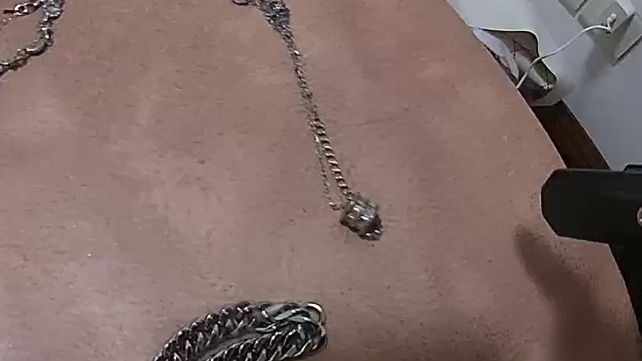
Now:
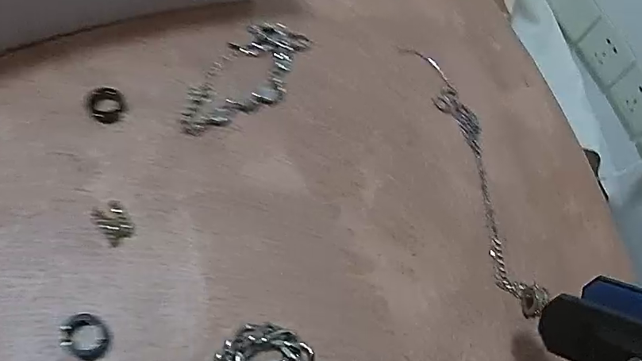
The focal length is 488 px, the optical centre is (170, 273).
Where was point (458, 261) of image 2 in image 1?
[264, 157]
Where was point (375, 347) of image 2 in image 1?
[161, 271]
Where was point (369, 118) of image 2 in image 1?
[147, 36]
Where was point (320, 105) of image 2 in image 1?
[91, 40]
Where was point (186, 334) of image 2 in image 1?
out of view
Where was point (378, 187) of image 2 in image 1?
[155, 102]
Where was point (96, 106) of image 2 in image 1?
out of view
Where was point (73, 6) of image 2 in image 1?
out of view
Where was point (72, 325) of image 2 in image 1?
out of view
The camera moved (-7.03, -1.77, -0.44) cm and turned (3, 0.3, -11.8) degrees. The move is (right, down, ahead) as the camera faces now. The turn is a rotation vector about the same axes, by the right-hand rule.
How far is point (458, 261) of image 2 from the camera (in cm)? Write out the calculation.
In image 1: (264, 157)
Lens distortion: too large to triangulate
Depth by eye ≈ 15.6 cm
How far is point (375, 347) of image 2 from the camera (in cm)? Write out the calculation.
In image 1: (161, 271)
Lens distortion: too large to triangulate
Depth by eye ≈ 14.6 cm
